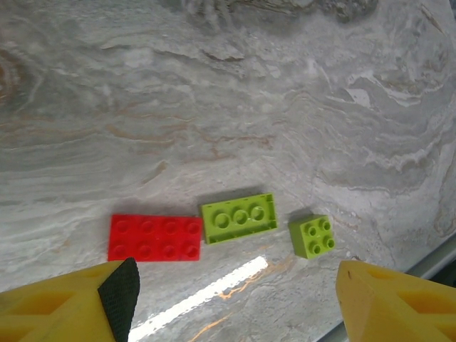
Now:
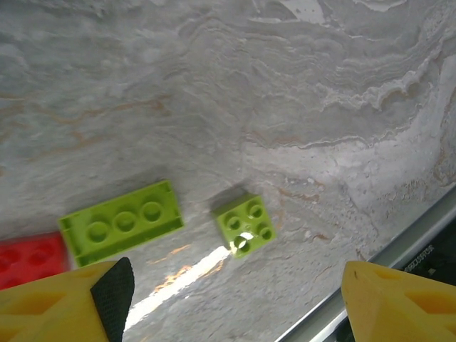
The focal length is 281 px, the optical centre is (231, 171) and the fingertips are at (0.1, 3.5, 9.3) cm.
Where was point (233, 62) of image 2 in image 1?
[314, 122]
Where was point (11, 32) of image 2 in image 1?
[190, 78]
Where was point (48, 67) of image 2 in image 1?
[206, 103]
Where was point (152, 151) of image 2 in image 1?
[258, 172]
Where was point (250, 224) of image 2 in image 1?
[319, 235]
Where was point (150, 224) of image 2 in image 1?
[255, 222]
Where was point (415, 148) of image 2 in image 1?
[422, 204]
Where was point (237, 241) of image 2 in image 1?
[311, 245]
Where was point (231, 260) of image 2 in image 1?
[297, 263]
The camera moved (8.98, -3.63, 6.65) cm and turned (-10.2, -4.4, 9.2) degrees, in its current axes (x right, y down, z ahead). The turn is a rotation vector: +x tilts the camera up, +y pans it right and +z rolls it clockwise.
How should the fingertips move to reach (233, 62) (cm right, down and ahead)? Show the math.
Match in image 1: (314, 122)
Lens distortion: small
Without the rotation = (314, 122) rotated by (10.2, 4.4, -9.2) degrees = (329, 51)
Shift in x = 329 - 233 = 96 px
Pixels from centre = 329 - 231 = 98 px
Depth = (focal length · move right - pixels from centre · move ahead) / shift = (281 · 8.98 - 98 · 6.65) / 96 = (2523.38 - 651.7) / 96 = 1871.68 / 96 = 19.5 cm
Right of the camera = (x - centre x) · depth / focal length = (233 - 231) · 19.5 / 281 = 0.1 cm
Down from the camera = (y - centre y) · depth / focal length = (62 - 171) · 19.5 / 281 = -7.6 cm
From the fingertips = (right, down, depth) - fingertips = (0.1, -7.6, 19.5) - (0.1, 3.5, 9.3) = (0.0, -11.1, 10.2) cm
Between the fingers? no
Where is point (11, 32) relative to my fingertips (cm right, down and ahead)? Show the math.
Match in image 1: (190, 78)
Lens distortion: small
Without the rotation = (190, 78) rotated by (10.2, 4.4, -9.2) degrees = (190, 27)
Shift in x = 190 - 11 = 179 px
Pixels from centre = 190 - 231 = -41 px
Depth = (focal length · move right - pixels from centre · move ahead) / shift = (281 · 8.98 - (-41) · 6.65) / 179 = (2523.38 - (-272.65)) / 179 = 2796.03 / 179 = 15.6 cm
Right of the camera ≈ -12.4 cm
Down from the camera ≈ -7.8 cm
From the fingertips = (right, down, depth) - fingertips = (-12.4, -7.8, 15.6) - (0.1, 3.5, 9.3) = (-12.5, -11.3, 6.3) cm
Between the fingers? no
